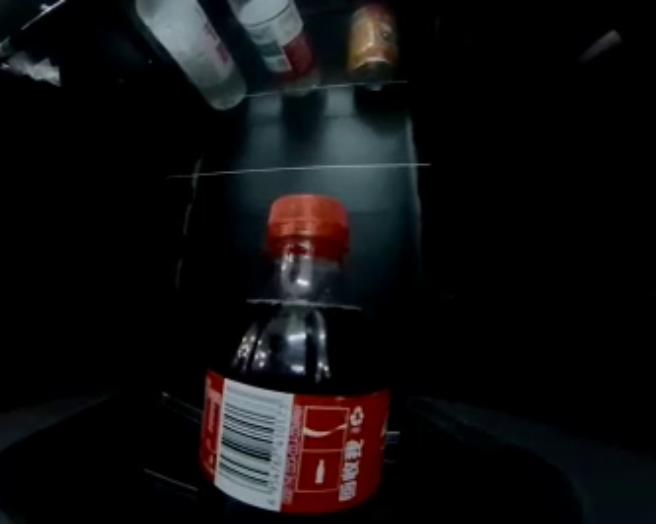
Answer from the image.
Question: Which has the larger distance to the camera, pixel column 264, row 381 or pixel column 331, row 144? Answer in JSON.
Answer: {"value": "pixel column 331, row 144"}

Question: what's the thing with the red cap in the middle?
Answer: It's a plastic bottle of dark soda with a red label.

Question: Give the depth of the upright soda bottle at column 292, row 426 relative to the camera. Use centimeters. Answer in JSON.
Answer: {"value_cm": 6.5}

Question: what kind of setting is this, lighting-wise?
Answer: dark, dimly lit space

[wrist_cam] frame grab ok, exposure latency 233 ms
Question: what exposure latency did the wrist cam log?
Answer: The log shows an exposure latency of 233 ms.

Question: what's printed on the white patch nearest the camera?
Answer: It has a barcode of black stripes with digits alongside.

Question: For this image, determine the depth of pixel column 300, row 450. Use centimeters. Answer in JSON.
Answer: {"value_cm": 6.5}

